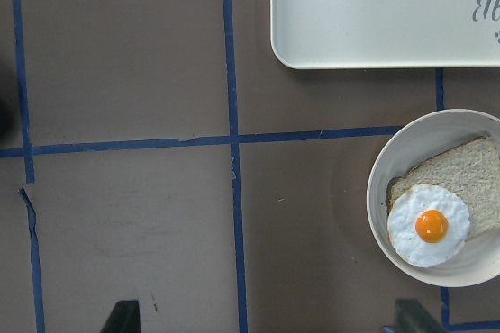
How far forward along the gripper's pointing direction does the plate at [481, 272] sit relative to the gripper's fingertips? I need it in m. 0.308 m along the approach axis.
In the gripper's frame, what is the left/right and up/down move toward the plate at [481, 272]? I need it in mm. Move 271 mm to the right and 105 mm down.
